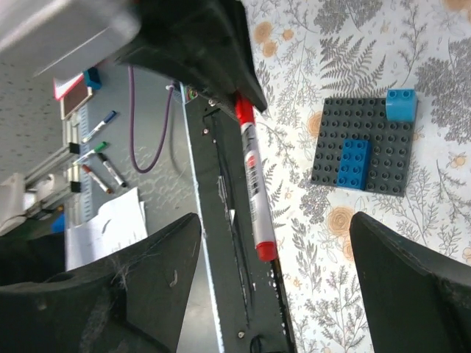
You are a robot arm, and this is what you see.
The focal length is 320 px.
In reality, the blue block at x=400, y=97 is 1.4 inches wide.
From the camera's viewpoint, the farther of the marker at x=110, y=168 and the blue block at x=400, y=97 is the marker.
The blue block at x=400, y=97 and the marker at x=110, y=168 are 25.2 inches apart.
